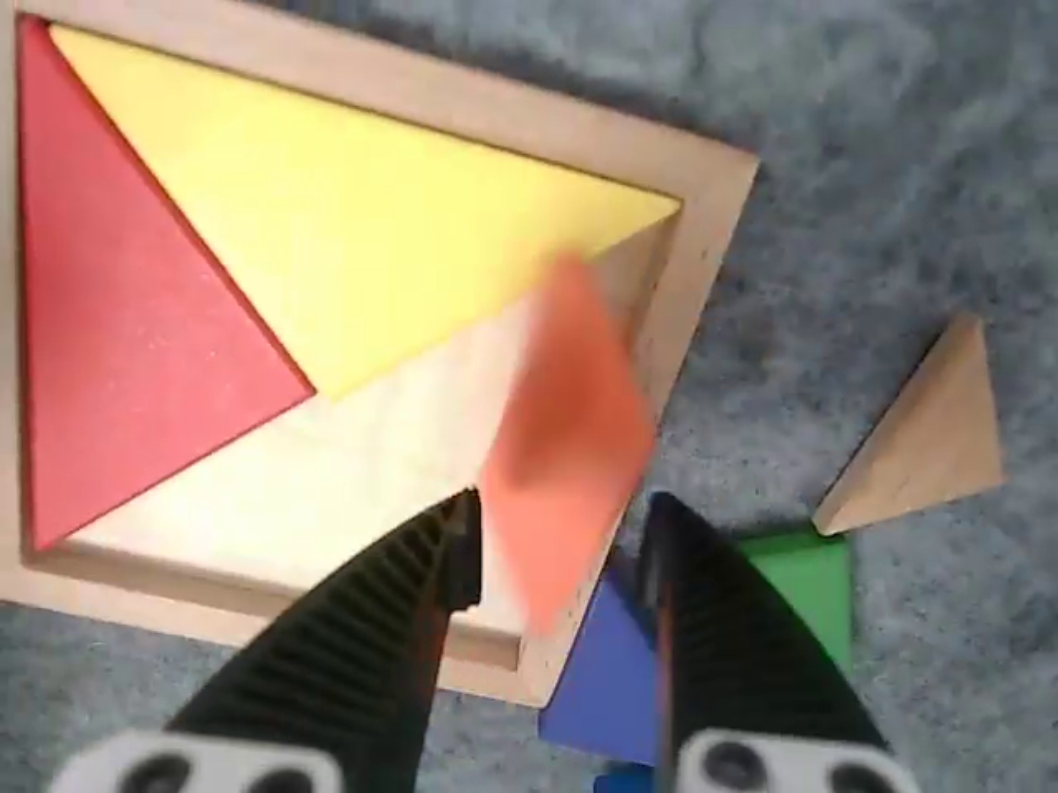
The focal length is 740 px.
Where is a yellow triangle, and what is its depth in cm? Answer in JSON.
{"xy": [364, 215], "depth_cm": 12.3}
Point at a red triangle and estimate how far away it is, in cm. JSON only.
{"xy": [124, 331], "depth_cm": 13.3}
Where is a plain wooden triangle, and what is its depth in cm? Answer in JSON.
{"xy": [918, 448], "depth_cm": 14.0}
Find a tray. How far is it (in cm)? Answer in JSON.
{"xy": [703, 265], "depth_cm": 12.5}
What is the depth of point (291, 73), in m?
0.115
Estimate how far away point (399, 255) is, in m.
0.126
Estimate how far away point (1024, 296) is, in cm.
13.5
